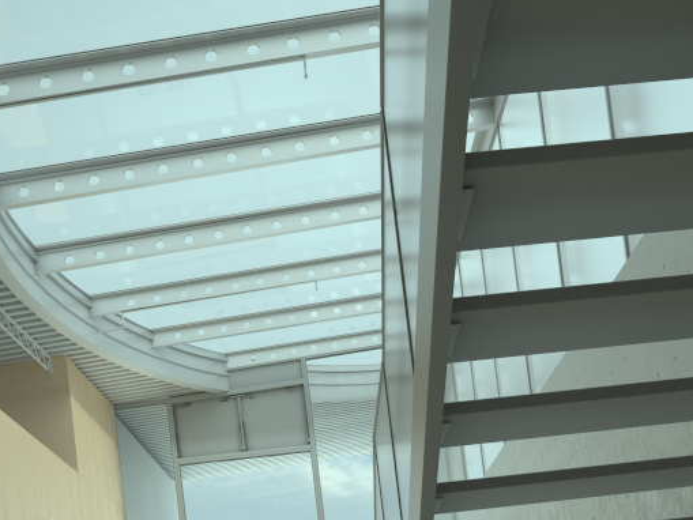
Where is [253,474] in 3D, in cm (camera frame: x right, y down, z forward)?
(-136, 300, 1676)

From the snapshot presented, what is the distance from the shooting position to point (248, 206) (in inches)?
486

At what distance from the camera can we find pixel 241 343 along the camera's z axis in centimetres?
1696

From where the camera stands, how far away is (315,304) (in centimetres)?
1575

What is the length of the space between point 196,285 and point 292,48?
4994 mm

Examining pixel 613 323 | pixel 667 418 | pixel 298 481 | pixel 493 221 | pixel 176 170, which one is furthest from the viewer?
pixel 298 481

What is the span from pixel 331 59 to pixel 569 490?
6251mm

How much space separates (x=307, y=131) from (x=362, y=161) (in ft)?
3.24

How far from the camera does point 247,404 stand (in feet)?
56.3

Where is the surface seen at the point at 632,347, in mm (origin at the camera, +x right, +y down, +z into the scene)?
(1654, 485, 6829)

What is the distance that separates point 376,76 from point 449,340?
7177 mm

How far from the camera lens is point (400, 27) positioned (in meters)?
3.37

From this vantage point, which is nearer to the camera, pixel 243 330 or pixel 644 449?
pixel 644 449

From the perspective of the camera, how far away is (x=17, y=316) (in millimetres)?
12753

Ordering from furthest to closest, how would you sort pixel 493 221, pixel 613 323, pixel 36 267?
pixel 36 267 > pixel 613 323 > pixel 493 221

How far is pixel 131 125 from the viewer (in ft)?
33.9

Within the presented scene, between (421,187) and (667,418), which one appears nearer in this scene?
(421,187)

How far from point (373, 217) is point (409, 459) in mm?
8277

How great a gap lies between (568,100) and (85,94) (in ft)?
11.3

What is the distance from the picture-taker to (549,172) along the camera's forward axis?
2.77 m

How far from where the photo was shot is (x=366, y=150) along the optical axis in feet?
38.1

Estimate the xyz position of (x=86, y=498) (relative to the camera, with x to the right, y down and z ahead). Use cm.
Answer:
(-315, 279, 1395)

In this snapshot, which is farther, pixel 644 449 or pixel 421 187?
pixel 644 449
